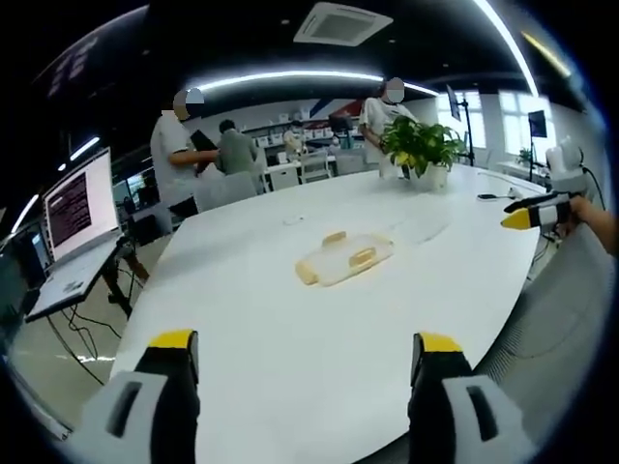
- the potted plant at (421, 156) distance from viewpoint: 66.3cm.
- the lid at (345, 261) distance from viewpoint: 37.4cm.
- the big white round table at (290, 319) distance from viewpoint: 27.8cm.
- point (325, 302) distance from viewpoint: 30.0cm.
